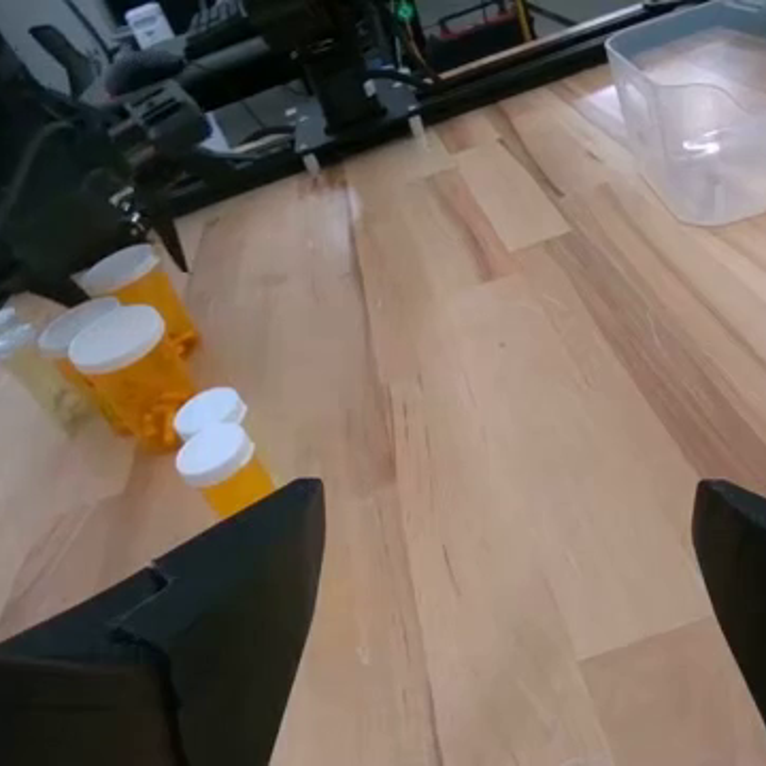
| the round white cap at (67, 326) sideways distance from gripper | 21 cm left. |
| gripper approach offset of the round white cap at (67, 326) | 25 cm. |
| the small bottle at (224, 471) z-depth | 24 cm. |
